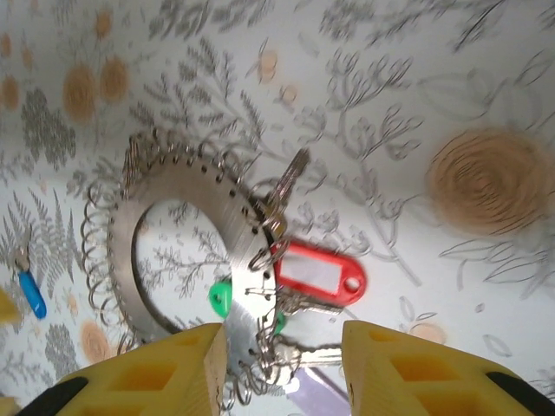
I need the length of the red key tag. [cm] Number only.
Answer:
4.5
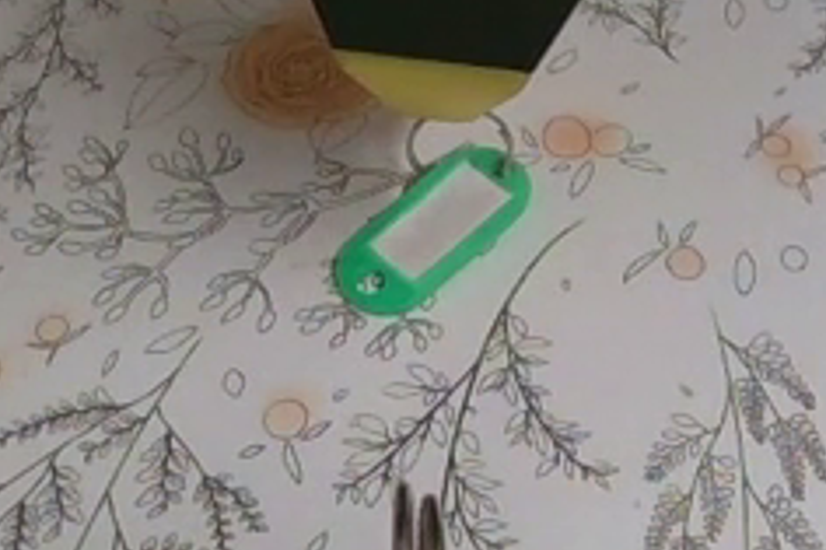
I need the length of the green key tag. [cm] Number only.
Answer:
4.8
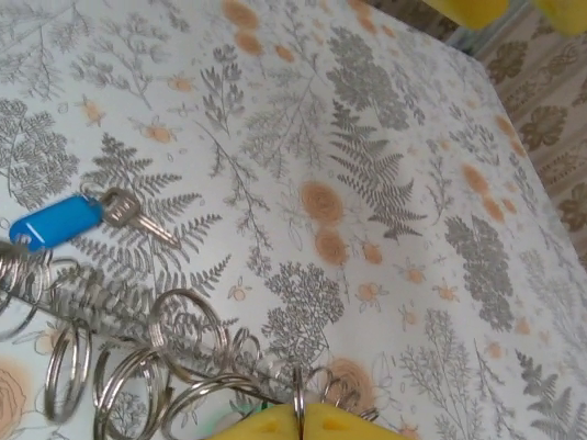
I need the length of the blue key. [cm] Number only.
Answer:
4.8
